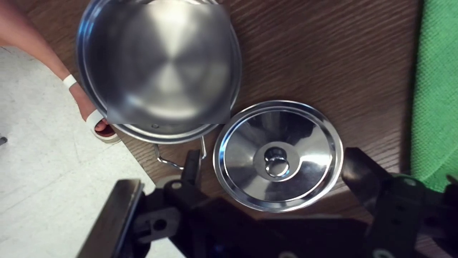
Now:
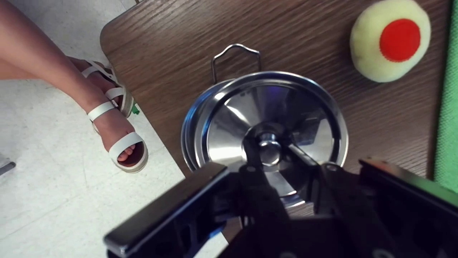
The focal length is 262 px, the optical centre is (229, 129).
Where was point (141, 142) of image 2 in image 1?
hidden
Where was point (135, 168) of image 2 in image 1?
[114, 138]
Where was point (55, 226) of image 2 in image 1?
[51, 201]
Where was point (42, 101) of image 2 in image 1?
[27, 74]
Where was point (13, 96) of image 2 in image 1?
out of view
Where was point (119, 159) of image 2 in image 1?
[97, 129]
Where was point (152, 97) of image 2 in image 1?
[51, 21]
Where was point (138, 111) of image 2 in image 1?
hidden
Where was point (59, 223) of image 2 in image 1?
[54, 198]
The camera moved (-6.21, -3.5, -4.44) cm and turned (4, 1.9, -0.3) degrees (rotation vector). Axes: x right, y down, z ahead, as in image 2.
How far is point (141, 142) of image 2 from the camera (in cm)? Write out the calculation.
In image 1: hidden, so can't triangulate
Estimated depth ≈ 70.8 cm
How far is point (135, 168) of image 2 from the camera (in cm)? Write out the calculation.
In image 1: (114, 138)
Lens distortion: small
Corrected for the turn = (114, 138) rotated by (-4, -1.9, 0.3) degrees = (103, 156)
Shift in x = 103 - 135 = -32 px
Pixels from centre = 103 - 229 = -126 px
Depth = (focal length · move right - pixels from centre · move ahead) / shift = (262 · (-6.21) - (-126) · (-4.44)) / (-32) = (-1627.02 - 559.44) / (-32) = -2186.46 / (-32) = 68.3 cm
